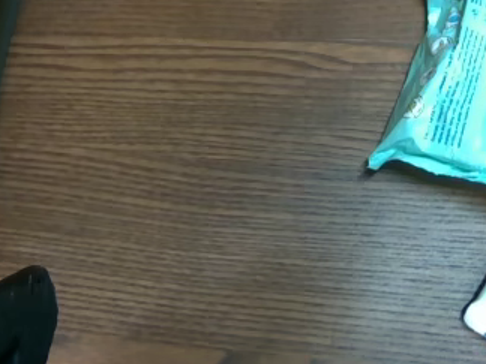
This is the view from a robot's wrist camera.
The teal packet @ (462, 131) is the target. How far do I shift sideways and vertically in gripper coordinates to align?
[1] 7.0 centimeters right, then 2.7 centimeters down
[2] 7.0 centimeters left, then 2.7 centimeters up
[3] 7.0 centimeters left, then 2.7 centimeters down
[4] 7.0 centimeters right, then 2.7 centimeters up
1
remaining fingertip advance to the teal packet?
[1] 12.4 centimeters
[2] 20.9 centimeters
1
